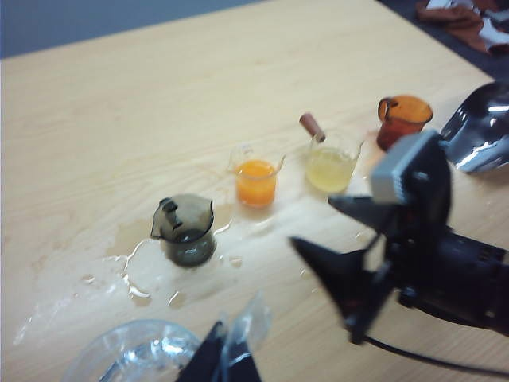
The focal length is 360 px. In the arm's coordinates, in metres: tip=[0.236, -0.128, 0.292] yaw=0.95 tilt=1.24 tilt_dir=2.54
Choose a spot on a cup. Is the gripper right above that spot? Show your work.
Cup: at (331, 162)
Where the gripper would land: below the image
Offset right in the image ≈ 0.089 m
Offset up in the image ≈ 0.308 m
Image right, in the arm's axes = (cos(yaw), sin(yaw)) = (cos(0.95), sin(0.95)) = (0.582, 0.813)
Image up, in the arm's axes = (-sin(yaw), cos(yaw)) = (-0.813, 0.582)
Move = offset right × image right + offset up × image up = 0.089 × (0.582, 0.813) + 0.308 × (-0.813, 0.582) = (-0.199, 0.252) m
Target = tip + move = (0.236, -0.128) + (-0.199, 0.252) = (0.037, 0.124) m
Length of the move = √((-0.199)² + 0.252²) = 0.321 m
Lined up (within 0.02 m)? 0.321 ≥ 0.02, so no
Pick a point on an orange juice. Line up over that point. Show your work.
Orange juice: at (257, 174)
Where the gripper would land: below the image
Offset right in the image ≈ -0.006 m
Offset up in the image ≈ 0.268 m
Image right, in the arm's axes = (cos(yaw), sin(yaw)) = (cos(0.95), sin(0.95)) = (0.582, 0.813)
Image up, in the arm's axes = (-sin(yaw), cos(yaw)) = (-0.813, 0.582)
Move = offset right × image right + offset up × image up = -0.006 × (0.582, 0.813) + 0.268 × (-0.813, 0.582) = (-0.221, 0.151) m
Target = tip + move = (0.236, -0.128) + (-0.221, 0.151) = (0.015, 0.023) m
Length of the move = √((-0.221)² + 0.151²) = 0.268 m
Already lined up (within 0.02 m)? 0.268 ≥ 0.02, so no
